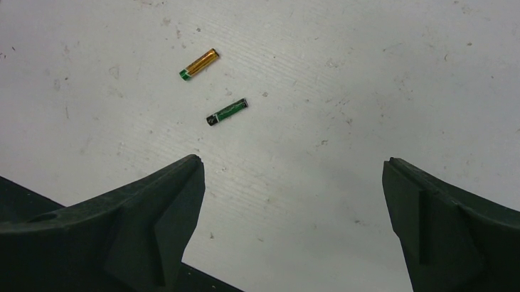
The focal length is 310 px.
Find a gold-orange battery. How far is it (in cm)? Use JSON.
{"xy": [210, 57], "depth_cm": 30.8}
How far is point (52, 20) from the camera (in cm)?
30.9
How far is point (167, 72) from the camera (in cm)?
31.3
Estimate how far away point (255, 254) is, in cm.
31.9
